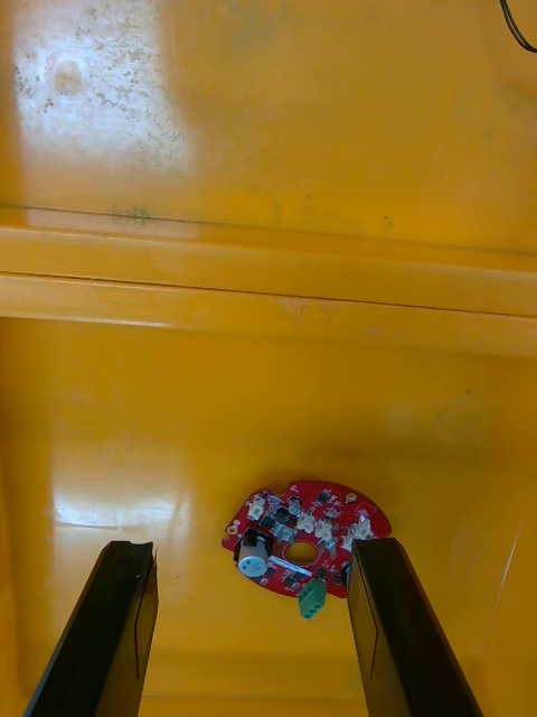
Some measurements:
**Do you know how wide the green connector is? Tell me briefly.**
1.6 cm wide.

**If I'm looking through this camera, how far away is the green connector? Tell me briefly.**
Its depth is about 25.6 cm.

